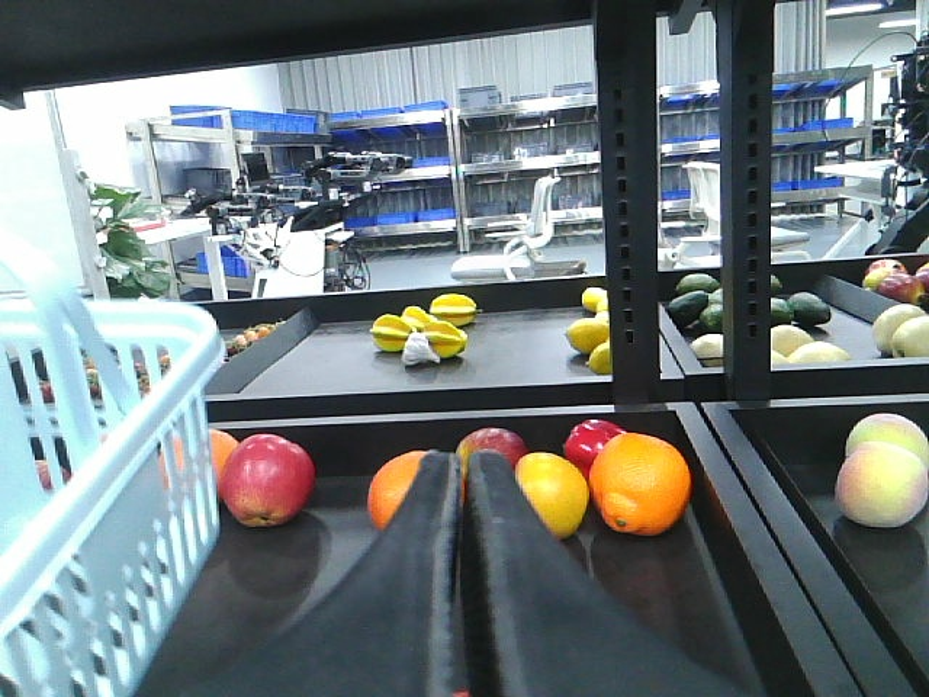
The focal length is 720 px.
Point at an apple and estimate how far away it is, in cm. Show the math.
Location: (269, 475)
Endpoints: (244, 525), (287, 440)
Size in pixels = √((287 - 244)² + (525 - 440)²) = 95 px
True size ≈ 9.4 cm
Depth = focal length · true size / size in pixels = 720 · 9.4 / 95 = 71.2 cm
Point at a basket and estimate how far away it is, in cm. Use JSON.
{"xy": [105, 551], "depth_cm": 30.3}
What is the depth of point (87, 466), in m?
0.29
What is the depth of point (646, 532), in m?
0.66
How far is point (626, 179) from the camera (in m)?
0.77
